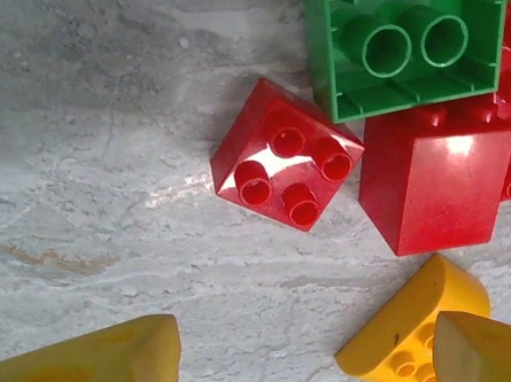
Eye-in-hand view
If this photo were flipped left to right, would the smooth-faced red block at pixel 436,180 appear to the left or right of the red four-stud brick at pixel 285,169? left
To set a cup at the far left of the pair in the image, next to which object should it go, the green brick at pixel 405,48 or the red four-stud brick at pixel 285,169? the red four-stud brick
Trimming the image from the top edge downward, which of the smooth-faced red block at pixel 436,180 or the small sloped yellow brick at pixel 413,322 stays visible longer? the small sloped yellow brick
If this photo were flipped vertically, which side would the small sloped yellow brick at pixel 413,322 be on, right or left? right
If a point cloud filter discards everything beyond a cutoff distance, which of the green brick at pixel 405,48 or the small sloped yellow brick at pixel 413,322 could survive while the other is cut? the green brick
